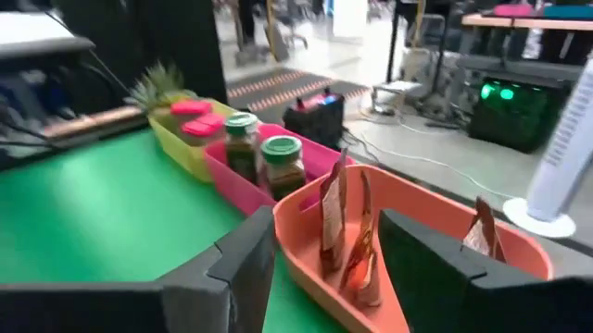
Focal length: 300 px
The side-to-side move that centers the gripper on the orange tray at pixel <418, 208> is 11.3 centimetres right.
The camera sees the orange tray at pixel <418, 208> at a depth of 31.5 centimetres.
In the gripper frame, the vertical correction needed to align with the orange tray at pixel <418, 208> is 9.5 centimetres down.
